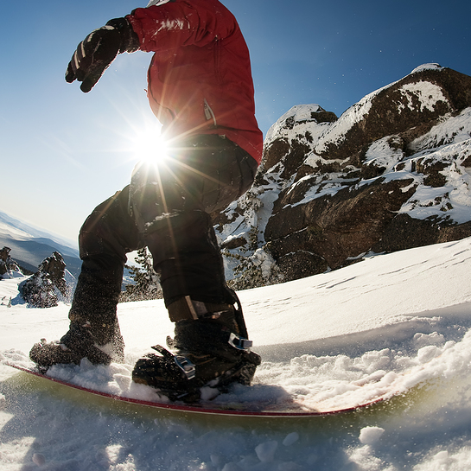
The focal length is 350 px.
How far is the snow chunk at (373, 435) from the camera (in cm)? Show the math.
Opposite edges: (360, 431), (384, 431)
Actual size ≈ 5.2 cm
Size in the image = 384 - 360 = 24 px
Depth = focal length * actual size / size in the image = 350 * 5.2 / 24 = 75.8 cm
